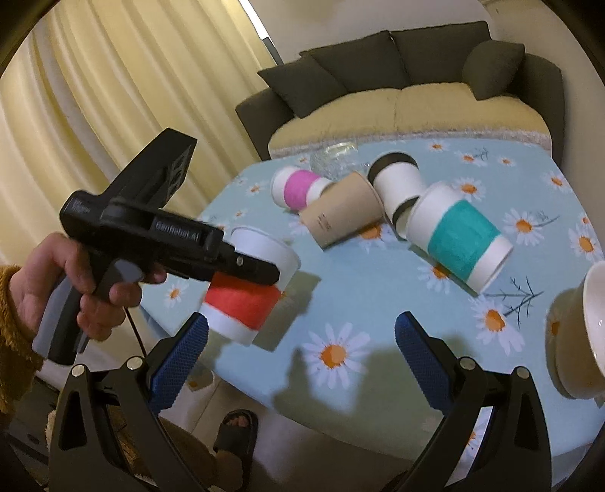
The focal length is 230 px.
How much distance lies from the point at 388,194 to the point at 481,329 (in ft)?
0.546

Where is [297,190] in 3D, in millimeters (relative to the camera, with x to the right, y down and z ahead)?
(-4, -85, 316)

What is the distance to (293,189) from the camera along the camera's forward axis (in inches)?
12.58

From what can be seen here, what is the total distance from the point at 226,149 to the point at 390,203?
1.095m

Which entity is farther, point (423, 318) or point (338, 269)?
point (338, 269)

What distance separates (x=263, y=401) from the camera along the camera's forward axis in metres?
0.190

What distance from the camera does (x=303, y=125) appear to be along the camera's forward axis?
0.876 metres

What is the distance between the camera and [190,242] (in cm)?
12.4

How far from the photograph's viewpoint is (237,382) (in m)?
0.213

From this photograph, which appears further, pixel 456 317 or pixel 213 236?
pixel 456 317

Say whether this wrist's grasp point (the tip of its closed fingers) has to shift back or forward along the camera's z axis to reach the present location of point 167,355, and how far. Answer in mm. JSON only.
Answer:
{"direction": "back", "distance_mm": 56}

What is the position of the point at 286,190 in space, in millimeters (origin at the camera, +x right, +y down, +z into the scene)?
(-20, -87, 329)

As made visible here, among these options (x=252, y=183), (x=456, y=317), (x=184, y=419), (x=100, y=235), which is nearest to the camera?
(x=100, y=235)

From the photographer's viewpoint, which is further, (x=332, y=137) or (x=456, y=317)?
(x=332, y=137)

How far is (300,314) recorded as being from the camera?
237 mm

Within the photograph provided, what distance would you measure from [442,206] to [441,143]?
29.7 cm

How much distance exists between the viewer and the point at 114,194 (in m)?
0.115

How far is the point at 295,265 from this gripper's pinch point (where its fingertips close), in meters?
0.082

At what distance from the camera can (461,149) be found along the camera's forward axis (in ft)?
1.036

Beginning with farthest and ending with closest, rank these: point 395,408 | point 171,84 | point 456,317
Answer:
point 171,84 → point 456,317 → point 395,408

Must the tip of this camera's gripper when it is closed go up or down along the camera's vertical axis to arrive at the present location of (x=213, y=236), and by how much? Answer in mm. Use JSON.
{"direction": "up", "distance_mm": 45}

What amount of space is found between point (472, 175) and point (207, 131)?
1111mm

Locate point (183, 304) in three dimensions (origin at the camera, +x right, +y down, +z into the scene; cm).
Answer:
(-18.7, 8.5, 33.1)

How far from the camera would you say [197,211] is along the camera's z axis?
1.013 metres

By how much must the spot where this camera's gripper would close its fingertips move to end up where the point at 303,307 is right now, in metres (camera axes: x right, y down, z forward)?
(0.003, 0.023, 0.113)

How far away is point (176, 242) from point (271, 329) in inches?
6.01

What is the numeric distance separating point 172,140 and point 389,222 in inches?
9.94
